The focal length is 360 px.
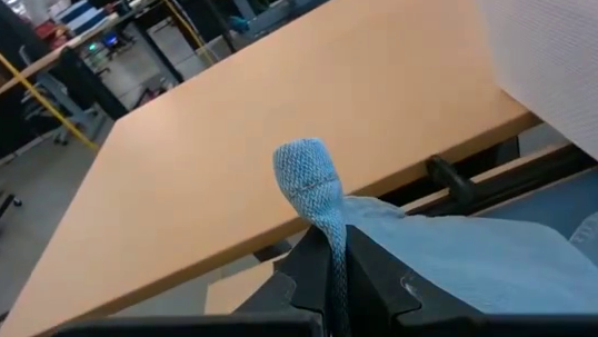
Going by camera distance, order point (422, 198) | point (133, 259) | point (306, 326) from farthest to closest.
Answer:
point (133, 259) → point (422, 198) → point (306, 326)

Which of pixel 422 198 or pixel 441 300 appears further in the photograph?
pixel 422 198

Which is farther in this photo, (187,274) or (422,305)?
(187,274)

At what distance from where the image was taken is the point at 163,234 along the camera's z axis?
1.857 ft

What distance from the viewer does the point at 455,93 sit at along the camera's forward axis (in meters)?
0.472

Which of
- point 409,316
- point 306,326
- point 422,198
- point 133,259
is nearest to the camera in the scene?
point 306,326

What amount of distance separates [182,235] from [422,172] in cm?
35.4

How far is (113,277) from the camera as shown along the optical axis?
548 mm

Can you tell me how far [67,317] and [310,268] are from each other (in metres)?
0.610

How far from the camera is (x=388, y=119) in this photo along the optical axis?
504 mm

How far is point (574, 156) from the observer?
33.6cm

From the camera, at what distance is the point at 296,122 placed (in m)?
0.618

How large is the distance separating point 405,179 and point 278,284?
0.380 meters

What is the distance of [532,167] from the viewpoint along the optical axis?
0.354 metres

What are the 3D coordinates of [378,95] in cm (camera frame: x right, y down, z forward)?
(12.2, -11.3, 55.7)

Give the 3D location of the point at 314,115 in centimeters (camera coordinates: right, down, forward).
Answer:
(2.5, -8.9, 60.8)

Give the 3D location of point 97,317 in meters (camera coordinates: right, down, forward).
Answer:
(-0.296, 0.218, 0.517)

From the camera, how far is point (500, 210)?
13.85 inches

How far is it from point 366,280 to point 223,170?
1.849 feet

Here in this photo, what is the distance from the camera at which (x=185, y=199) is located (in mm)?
610

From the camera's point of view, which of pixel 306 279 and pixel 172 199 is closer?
pixel 306 279

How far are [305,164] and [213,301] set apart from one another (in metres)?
0.406

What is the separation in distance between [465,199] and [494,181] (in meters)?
0.036
